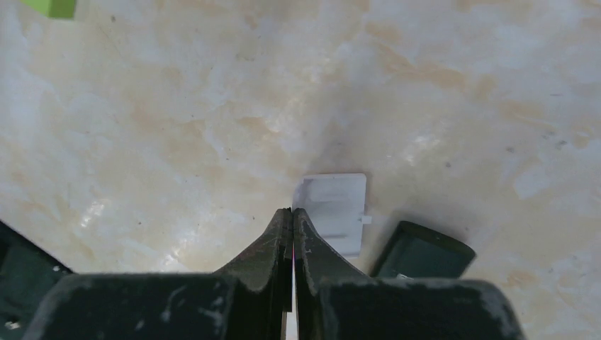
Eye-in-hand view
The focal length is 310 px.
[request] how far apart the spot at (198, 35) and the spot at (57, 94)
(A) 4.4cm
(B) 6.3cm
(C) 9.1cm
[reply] C
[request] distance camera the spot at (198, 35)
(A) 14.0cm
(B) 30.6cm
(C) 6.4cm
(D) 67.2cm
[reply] A
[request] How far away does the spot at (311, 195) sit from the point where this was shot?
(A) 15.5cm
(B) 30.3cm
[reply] A
